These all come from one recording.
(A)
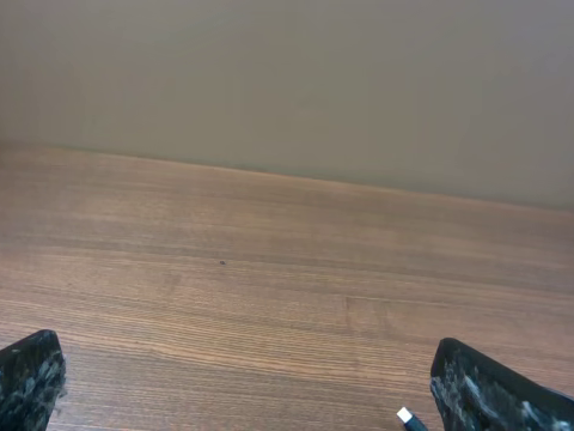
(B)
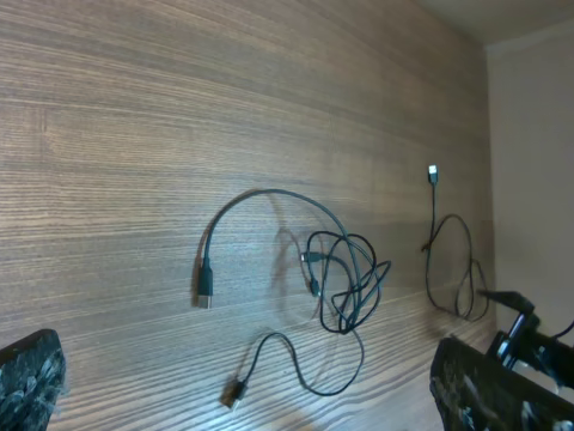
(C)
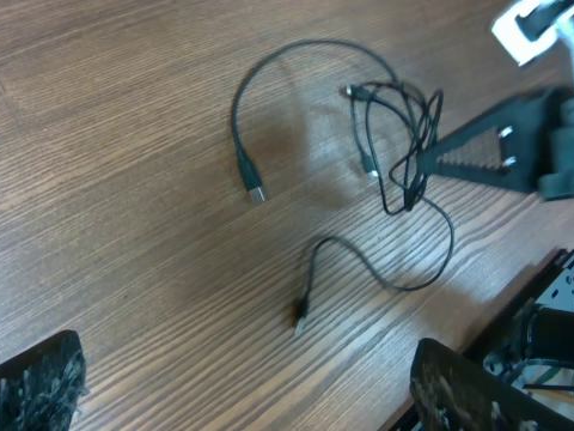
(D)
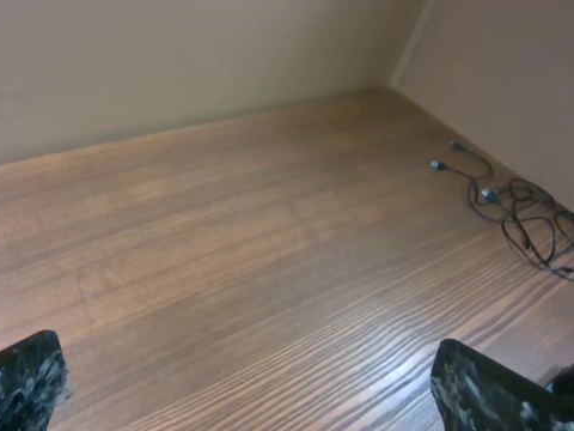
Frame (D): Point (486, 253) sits 74.4 centimetres from the camera.
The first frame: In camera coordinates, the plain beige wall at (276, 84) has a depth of 57.1 centimetres.
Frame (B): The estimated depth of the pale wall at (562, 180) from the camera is 83.8 centimetres.
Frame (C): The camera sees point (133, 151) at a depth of 29.8 centimetres.
